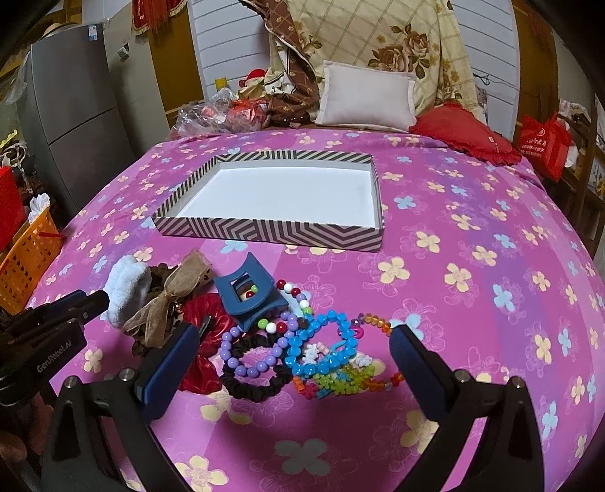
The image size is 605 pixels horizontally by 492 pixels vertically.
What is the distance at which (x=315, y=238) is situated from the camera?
26.3 centimetres

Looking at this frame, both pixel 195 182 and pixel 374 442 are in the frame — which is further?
pixel 195 182

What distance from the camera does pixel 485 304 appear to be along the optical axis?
0.18m

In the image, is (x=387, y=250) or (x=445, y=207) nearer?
(x=387, y=250)

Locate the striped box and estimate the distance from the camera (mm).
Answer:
[272, 231], 270 mm

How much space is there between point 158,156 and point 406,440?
91.2 cm

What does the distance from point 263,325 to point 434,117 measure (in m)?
0.88

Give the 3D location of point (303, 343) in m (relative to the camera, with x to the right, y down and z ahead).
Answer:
(0.010, 0.072, 0.190)

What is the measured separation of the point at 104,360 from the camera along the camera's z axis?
0.18 meters

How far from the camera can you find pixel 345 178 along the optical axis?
387 mm

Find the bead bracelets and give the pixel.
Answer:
(321, 352)

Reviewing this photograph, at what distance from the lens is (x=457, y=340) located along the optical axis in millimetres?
168

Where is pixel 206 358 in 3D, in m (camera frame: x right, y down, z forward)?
(-0.078, 0.090, 0.188)

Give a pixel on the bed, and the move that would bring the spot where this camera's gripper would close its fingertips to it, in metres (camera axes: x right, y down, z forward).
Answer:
[473,265], offset (0.226, -0.029, 0.095)

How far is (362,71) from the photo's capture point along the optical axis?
2.396 feet

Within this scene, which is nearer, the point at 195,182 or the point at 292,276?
the point at 292,276

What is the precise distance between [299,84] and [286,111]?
158 millimetres

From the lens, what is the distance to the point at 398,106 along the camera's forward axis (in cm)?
69.9

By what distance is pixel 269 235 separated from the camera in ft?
0.91

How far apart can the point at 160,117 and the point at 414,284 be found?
176.7cm
